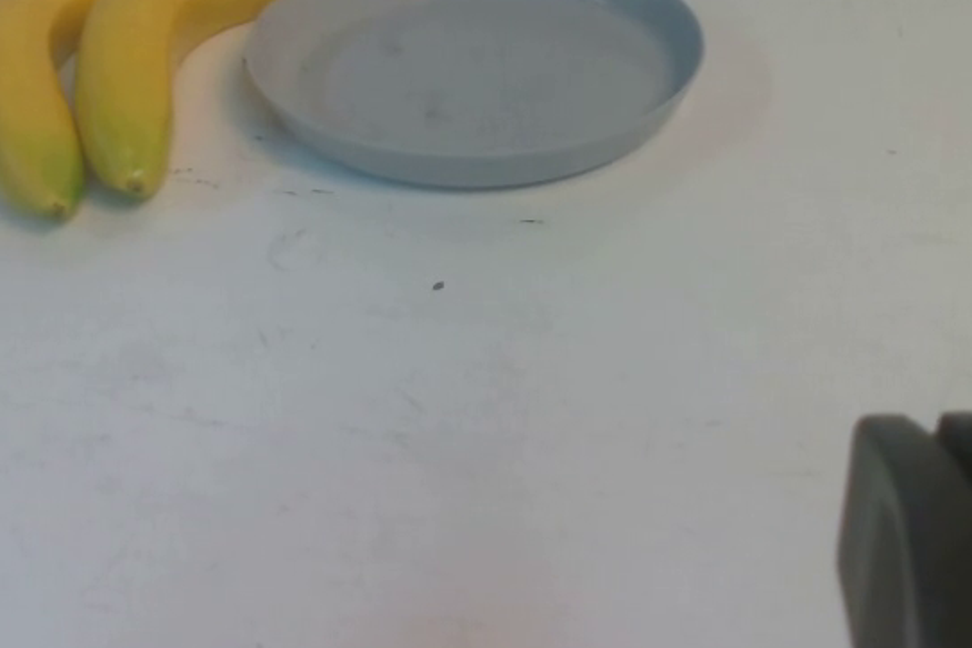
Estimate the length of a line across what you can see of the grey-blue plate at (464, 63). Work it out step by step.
True size ≈ 18.4 cm
Opposite edges: (247, 65), (699, 65)
Apparent size = 699 - 247 = 452 px
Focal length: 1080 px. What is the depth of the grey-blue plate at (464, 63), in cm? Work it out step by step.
Depth = focal length × true size / apparent size = 1080 × 18.4 / 452 = 44.0 cm
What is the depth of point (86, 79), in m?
0.397
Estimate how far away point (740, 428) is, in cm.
31.5
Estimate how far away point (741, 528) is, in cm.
28.8
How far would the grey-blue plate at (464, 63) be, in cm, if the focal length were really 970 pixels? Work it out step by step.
Depth = focal length × true size / apparent size = 970 × 18.4 / 452 = 39.5 cm
